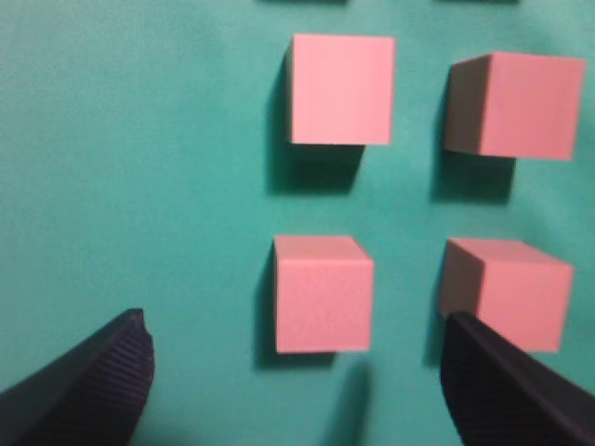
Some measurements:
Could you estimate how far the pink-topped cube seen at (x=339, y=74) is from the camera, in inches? It's roughly 5.1 inches from the lens.
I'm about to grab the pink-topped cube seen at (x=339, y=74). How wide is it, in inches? Something like 1.2 inches.
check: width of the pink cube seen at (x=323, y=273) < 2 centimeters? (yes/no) No
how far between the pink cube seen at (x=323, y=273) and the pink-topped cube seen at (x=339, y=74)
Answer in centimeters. They're about 6.0 centimeters apart.
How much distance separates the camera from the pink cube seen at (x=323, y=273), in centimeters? It's 14.2 centimeters away.
